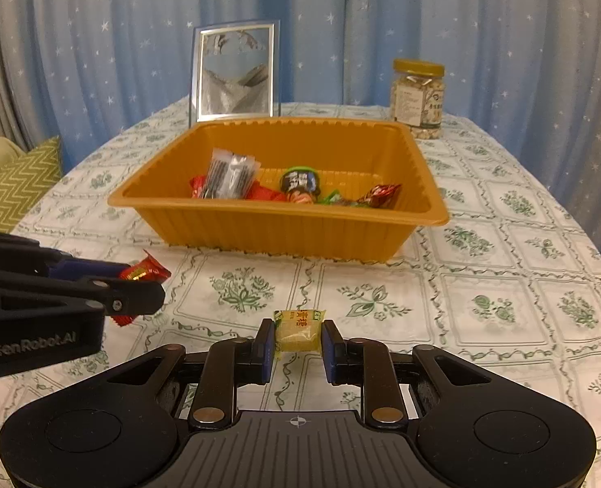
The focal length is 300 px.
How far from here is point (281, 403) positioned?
0.514ft

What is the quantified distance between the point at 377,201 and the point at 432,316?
122mm

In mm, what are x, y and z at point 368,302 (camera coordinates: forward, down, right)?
(215, 42, 49)

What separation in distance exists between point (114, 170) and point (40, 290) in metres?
0.43

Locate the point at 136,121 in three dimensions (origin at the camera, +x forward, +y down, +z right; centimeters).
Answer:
(84.3, -41.0, -53.7)

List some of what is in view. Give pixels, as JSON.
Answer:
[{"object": "green zigzag cushion", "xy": [16, 180]}]

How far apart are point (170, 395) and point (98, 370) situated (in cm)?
15.4

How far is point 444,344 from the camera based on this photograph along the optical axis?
180mm

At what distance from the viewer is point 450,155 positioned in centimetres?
43.1

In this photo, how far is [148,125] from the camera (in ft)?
2.01

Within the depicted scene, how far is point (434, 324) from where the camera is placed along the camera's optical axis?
0.20 metres

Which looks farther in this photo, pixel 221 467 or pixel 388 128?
pixel 388 128

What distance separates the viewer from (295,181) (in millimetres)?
319

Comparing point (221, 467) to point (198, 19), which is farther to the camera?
point (198, 19)

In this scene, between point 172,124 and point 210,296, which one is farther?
point 172,124

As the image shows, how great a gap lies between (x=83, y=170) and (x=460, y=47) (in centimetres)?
87.5

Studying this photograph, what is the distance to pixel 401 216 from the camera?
188 mm

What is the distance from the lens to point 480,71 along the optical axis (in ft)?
2.03
